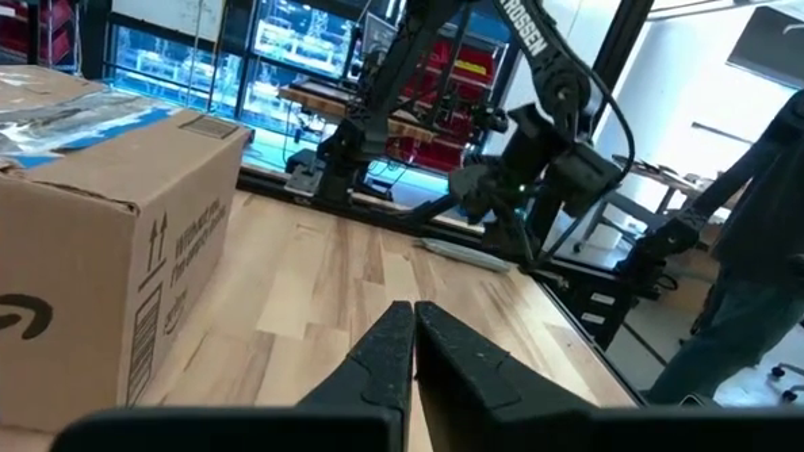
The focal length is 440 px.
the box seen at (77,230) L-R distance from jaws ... left 159 mm
